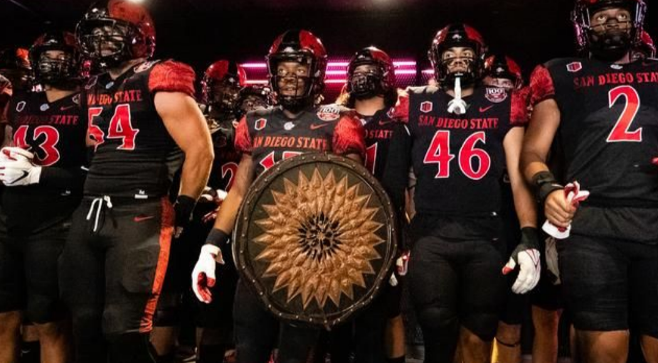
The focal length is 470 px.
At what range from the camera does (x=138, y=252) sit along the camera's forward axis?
2.49m

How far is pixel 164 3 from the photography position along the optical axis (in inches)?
328

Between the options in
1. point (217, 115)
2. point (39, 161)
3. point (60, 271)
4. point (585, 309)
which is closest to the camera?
point (585, 309)

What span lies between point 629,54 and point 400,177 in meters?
1.36

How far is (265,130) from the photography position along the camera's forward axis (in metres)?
2.83

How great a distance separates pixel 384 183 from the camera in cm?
290

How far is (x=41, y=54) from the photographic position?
3284 millimetres

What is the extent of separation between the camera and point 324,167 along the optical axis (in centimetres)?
241

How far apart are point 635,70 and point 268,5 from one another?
23.0ft

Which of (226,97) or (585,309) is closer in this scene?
(585,309)

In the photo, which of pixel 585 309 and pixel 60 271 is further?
pixel 60 271

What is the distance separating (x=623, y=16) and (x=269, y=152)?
2.00 m

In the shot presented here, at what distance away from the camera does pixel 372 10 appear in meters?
8.30

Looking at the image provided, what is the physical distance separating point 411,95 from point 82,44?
2112 millimetres

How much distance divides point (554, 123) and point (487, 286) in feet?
3.09

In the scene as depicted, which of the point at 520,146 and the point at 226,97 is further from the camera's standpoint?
the point at 226,97

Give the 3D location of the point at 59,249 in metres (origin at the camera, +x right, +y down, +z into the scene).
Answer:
(-1.70, 0.43, 2.91)

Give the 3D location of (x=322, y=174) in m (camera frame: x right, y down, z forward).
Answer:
(-0.03, -0.04, 2.40)

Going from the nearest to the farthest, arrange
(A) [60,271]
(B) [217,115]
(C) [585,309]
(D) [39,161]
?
(C) [585,309], (A) [60,271], (D) [39,161], (B) [217,115]

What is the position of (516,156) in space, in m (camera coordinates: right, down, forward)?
(1.06, -0.14, 2.67)

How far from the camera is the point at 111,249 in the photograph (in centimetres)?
253

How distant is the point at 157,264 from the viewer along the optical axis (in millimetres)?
2523

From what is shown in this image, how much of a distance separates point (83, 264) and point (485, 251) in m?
2.19
